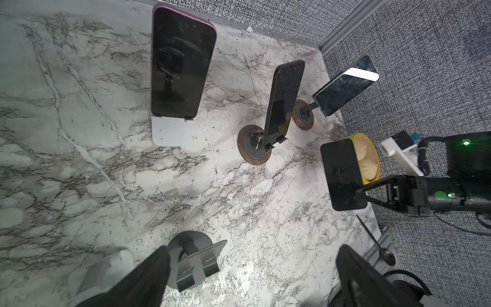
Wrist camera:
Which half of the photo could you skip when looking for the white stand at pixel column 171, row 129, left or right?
Right.
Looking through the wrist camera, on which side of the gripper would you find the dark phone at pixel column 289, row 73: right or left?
Right.
